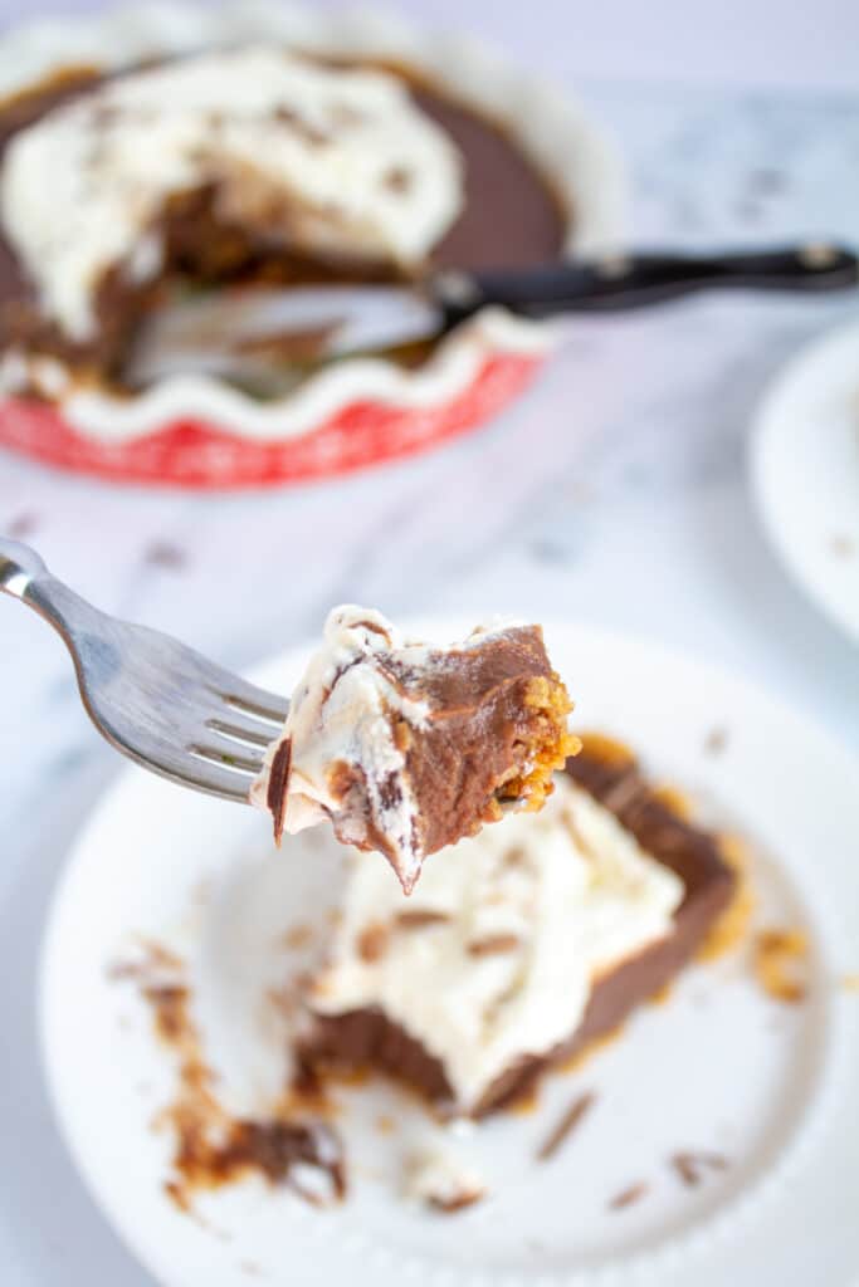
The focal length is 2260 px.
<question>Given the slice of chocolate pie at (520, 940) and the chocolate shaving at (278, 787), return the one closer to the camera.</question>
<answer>The chocolate shaving</answer>
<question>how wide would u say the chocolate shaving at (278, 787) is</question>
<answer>0.3 cm</answer>
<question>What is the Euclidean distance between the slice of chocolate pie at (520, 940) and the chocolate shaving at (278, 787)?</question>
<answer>9.7 cm</answer>
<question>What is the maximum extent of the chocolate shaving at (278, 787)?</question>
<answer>1.7 cm</answer>
